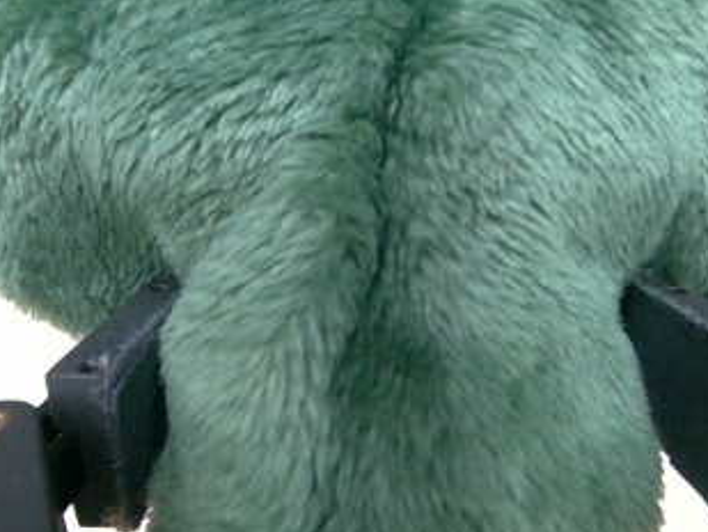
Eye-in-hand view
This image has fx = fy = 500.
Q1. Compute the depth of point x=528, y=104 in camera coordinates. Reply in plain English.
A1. The camera is 0.069 meters from point x=528, y=104.

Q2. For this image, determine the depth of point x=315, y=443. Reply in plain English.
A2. Point x=315, y=443 sits about 0.066 meters away.

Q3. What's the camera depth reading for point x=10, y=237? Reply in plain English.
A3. Depth: 0.082 meters.

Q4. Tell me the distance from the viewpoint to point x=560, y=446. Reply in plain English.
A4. About 0.067 meters from the camera.

